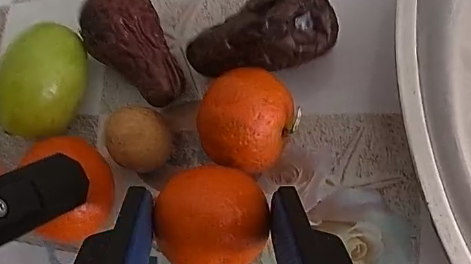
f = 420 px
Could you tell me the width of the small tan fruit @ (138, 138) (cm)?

2.5 centimetres

